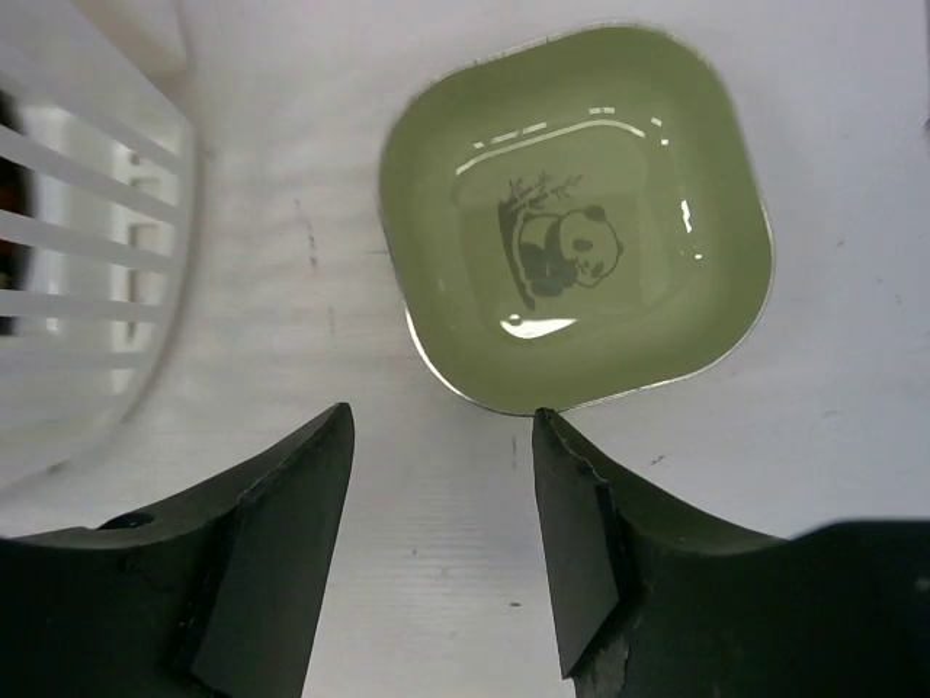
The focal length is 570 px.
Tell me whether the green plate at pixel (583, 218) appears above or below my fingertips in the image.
The green plate at pixel (583, 218) appears above the fingertips in the image.
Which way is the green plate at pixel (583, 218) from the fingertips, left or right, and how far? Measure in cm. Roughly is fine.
6 cm to the right, more or less.
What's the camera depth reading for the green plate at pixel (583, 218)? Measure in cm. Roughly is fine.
I'd estimate 25 cm.
